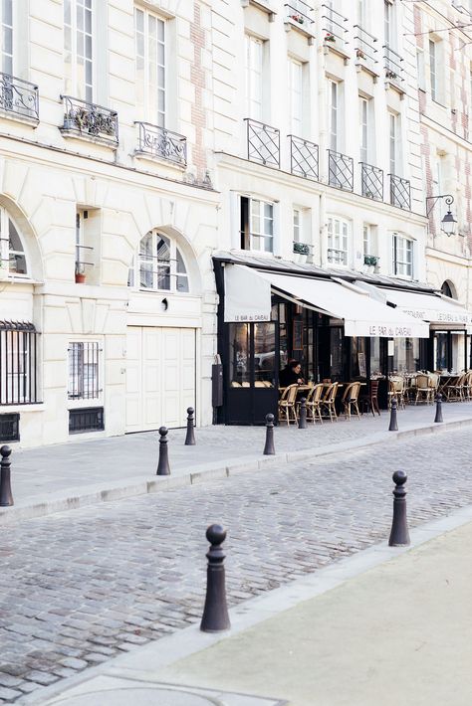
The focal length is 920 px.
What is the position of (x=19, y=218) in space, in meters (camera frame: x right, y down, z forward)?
(-3.44, -2.14, 14.62)

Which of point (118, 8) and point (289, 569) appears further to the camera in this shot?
point (118, 8)

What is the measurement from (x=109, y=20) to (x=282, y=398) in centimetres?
829

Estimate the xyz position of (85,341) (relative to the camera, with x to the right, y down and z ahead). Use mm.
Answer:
(-2593, -197, 15805)

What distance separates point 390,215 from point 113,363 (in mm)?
13220

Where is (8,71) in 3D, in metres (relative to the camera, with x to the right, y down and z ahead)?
(-3.59, -4.45, 14.49)

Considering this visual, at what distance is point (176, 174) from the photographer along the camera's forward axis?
18031 mm

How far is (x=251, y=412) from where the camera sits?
1884 centimetres

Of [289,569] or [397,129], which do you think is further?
[397,129]

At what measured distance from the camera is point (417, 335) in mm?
21469

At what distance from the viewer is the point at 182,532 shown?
8.43m

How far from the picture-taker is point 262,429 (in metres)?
18.3

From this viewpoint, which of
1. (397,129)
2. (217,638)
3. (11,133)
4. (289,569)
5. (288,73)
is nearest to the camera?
(217,638)

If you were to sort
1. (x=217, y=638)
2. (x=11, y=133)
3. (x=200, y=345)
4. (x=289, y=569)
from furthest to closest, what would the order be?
(x=200, y=345)
(x=11, y=133)
(x=289, y=569)
(x=217, y=638)

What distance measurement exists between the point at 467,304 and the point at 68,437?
2100 cm

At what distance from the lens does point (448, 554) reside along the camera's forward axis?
7227 mm

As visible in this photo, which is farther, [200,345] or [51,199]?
[200,345]

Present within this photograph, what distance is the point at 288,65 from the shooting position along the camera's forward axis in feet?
73.5

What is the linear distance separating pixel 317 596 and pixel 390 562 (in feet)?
3.84

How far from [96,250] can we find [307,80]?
9573 mm

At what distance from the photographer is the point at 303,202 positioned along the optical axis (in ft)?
73.3

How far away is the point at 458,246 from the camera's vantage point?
3250 cm

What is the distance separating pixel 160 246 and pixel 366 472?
24.7 feet
